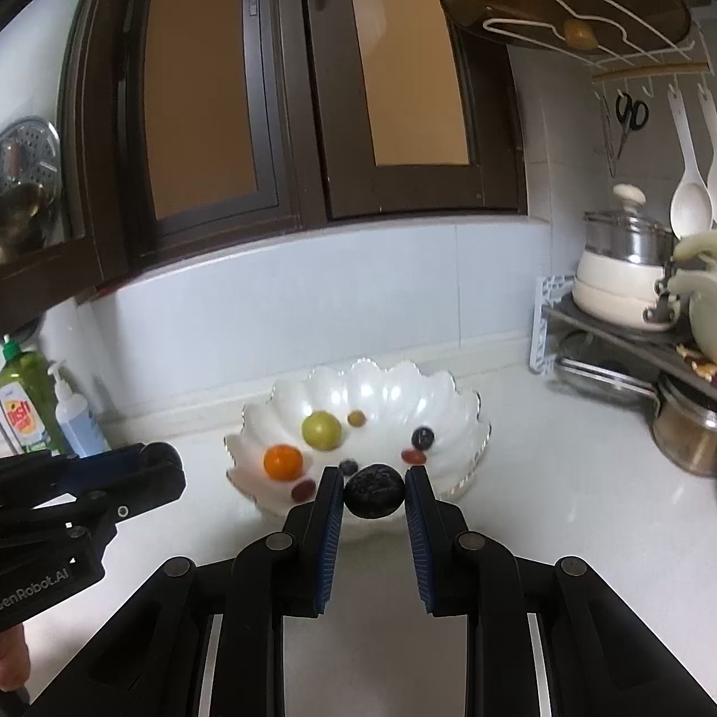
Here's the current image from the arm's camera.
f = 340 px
Operator: Suppose you skip the glossy fruit @ [283, 461] except when it is farther from the camera than the small wrinkled dark fruit @ [376, 489]. Do you skip the glossy fruit @ [283, 461]?
Robot: No.
Operator: Suppose the small bottle @ [82, 436] stays put and the glossy fruit @ [283, 461] gets nudged toward it. Seen from the camera, does the glossy fruit @ [283, 461] slide right or left?
Robot: Left.
Operator: If a depth map placed the glossy fruit @ [283, 461] at the distance where the small wrinkled dark fruit @ [376, 489] really is, would the mapped distance for the glossy fruit @ [283, 461] be too high or too low?
Robot: Too low.
Operator: Which side edge of the image is the small bottle @ [82, 436] not nearer to than the small wrinkled dark fruit @ [376, 489], right or left?
Robot: Right.
